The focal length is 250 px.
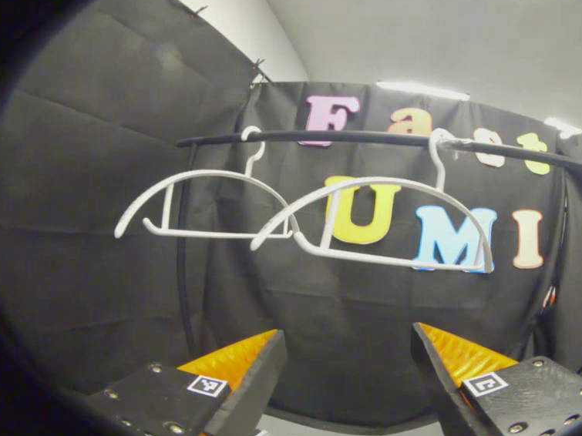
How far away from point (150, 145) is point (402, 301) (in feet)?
3.797

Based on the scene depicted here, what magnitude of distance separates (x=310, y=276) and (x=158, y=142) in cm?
83.7

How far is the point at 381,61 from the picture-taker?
219.1cm

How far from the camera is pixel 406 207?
94.5cm

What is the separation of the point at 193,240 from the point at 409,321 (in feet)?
3.115

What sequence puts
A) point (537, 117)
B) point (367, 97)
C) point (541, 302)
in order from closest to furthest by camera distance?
point (541, 302)
point (367, 97)
point (537, 117)

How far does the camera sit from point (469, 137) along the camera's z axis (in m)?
0.856

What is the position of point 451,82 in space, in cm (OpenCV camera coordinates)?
(178.3, -185.4, 201.0)

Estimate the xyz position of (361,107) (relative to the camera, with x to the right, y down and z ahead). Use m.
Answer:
(0.340, -0.657, 1.123)

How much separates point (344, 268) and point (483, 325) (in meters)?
0.676

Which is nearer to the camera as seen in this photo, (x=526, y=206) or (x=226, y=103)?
(x=526, y=206)

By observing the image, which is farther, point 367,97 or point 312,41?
point 312,41

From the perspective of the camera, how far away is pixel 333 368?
0.838 meters

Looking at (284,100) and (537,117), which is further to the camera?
(537,117)

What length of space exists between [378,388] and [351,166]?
3.810 ft

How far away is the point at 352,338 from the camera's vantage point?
838 mm

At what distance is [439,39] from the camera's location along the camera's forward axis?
1.517 metres

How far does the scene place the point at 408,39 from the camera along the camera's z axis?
67.31 inches

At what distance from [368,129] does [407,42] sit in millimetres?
1915

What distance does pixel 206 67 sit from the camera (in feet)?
3.147

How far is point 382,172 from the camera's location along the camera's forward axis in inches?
40.64

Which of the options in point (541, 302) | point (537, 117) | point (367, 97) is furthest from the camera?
point (537, 117)

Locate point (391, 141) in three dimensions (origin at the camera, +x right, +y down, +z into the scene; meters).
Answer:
(0.154, -0.139, 0.347)
